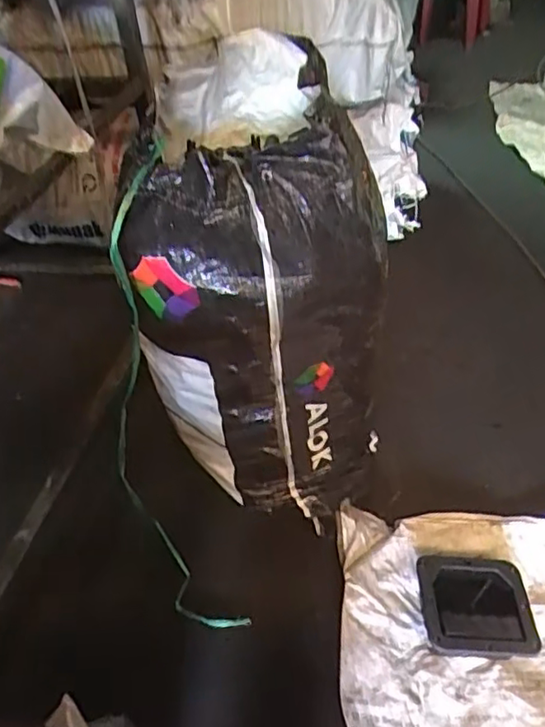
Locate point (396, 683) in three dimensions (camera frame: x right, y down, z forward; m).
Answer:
(0.158, 0.409, 0.789)

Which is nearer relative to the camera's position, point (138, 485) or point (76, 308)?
point (138, 485)

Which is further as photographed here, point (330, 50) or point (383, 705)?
point (330, 50)

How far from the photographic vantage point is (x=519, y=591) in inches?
33.05

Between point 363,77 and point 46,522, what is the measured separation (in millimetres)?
1192

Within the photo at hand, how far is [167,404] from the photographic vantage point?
3.014ft

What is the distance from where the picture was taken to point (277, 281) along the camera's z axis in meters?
0.691

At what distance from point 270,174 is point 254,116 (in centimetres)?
37.4

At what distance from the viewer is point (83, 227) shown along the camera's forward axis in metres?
1.594

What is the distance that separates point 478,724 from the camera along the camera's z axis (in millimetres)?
765

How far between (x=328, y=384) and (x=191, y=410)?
19.5 cm

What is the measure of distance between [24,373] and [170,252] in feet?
2.657

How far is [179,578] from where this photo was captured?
3.055 feet

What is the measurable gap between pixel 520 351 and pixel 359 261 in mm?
863

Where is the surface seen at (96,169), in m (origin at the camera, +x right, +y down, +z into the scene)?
(-0.419, -0.460, 1.471)

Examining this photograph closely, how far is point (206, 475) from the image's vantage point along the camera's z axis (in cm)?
96.7

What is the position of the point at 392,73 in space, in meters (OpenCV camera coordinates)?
(0.255, -0.617, 1.328)

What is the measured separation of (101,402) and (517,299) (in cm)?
102.1

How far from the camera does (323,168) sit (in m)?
0.693

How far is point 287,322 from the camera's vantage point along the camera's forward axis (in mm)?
725

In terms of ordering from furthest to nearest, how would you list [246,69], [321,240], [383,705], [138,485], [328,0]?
1. [328,0]
2. [138,485]
3. [246,69]
4. [383,705]
5. [321,240]

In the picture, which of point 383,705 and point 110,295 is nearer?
point 383,705

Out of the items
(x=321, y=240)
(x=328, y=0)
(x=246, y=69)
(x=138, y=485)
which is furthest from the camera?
(x=328, y=0)
